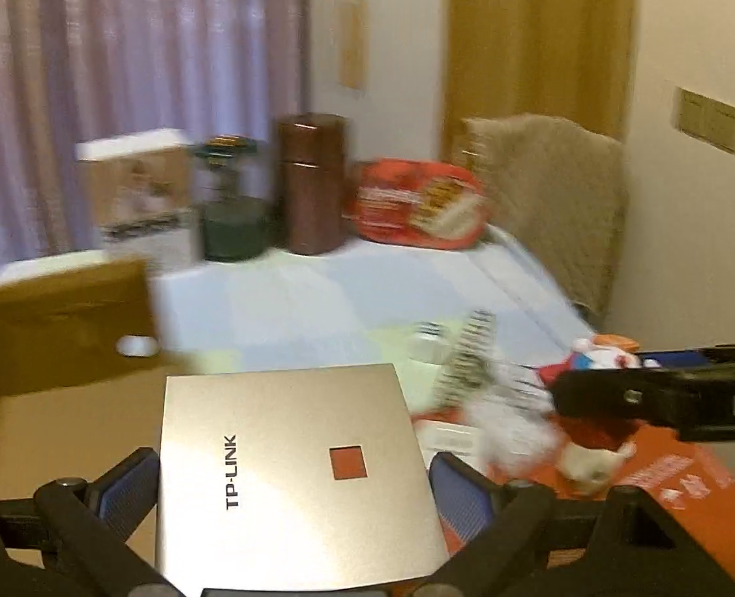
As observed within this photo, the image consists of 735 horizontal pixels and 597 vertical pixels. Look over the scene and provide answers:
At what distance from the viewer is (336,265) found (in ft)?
2.25

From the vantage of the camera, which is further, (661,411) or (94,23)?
(94,23)

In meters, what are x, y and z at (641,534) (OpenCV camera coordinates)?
(0.057, 0.044, 0.077)

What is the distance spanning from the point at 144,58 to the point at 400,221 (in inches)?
40.77

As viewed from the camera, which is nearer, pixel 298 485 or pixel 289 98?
pixel 298 485

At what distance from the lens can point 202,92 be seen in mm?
1326

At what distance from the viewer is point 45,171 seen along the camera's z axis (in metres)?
1.20

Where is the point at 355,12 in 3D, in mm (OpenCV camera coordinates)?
(-5, -662, 989)

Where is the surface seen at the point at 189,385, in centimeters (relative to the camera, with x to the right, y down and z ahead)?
(-5.9, 2.8, 15.2)

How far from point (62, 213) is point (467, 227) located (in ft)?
4.00

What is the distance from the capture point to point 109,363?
43.4 cm

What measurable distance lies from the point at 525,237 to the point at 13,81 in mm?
1436

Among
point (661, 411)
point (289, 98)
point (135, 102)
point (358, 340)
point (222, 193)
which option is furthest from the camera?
point (289, 98)

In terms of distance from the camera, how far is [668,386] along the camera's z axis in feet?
0.52

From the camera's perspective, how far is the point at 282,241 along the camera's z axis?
719mm

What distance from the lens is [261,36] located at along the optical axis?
134.9 cm

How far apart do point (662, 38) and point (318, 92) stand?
3.147 ft

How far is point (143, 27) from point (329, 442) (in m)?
1.47

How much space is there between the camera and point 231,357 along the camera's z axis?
494 mm

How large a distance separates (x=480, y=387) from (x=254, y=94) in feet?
4.29

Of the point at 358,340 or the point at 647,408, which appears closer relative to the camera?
the point at 647,408

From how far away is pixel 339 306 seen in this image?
59.3cm

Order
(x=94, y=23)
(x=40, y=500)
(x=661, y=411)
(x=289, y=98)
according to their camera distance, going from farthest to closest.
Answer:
1. (x=289, y=98)
2. (x=94, y=23)
3. (x=661, y=411)
4. (x=40, y=500)
